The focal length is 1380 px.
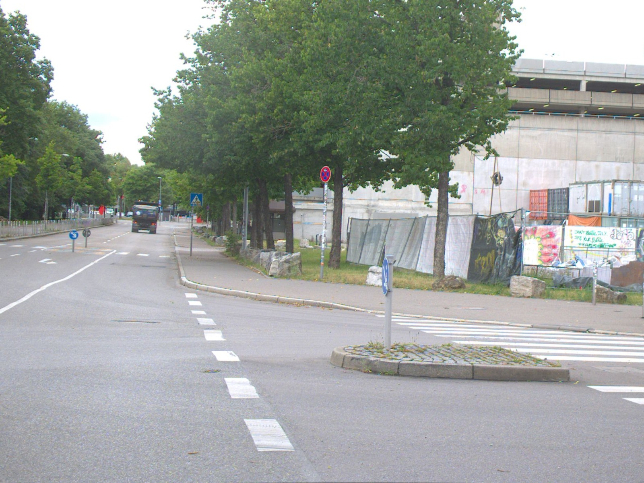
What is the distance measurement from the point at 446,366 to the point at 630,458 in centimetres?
501

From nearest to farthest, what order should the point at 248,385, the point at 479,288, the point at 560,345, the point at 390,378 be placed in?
the point at 248,385
the point at 390,378
the point at 560,345
the point at 479,288

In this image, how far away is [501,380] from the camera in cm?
1403

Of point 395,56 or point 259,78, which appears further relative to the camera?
point 259,78

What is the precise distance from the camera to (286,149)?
49563 millimetres

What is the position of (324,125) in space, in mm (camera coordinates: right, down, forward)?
(69, -3103, 37116)

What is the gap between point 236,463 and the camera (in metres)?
8.76

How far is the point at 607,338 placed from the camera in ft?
71.2

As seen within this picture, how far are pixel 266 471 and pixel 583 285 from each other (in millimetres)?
25852

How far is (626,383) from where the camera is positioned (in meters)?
14.6

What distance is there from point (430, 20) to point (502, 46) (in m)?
2.36

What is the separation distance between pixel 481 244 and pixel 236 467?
29.4m

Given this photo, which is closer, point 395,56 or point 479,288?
point 479,288

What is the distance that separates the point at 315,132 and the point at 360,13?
21.0 ft

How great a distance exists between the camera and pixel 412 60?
116 feet

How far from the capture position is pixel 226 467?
28.4 ft

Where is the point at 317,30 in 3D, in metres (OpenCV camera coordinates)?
(-0.14, -6.41, 42.24)

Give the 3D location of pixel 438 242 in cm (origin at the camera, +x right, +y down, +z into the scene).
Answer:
(368, 2, 4345)

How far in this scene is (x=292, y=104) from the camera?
1705 inches

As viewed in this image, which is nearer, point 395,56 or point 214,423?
point 214,423

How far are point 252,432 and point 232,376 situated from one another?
395 cm

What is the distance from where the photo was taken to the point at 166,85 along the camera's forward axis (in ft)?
176

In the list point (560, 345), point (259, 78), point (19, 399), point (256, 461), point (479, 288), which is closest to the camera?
point (256, 461)
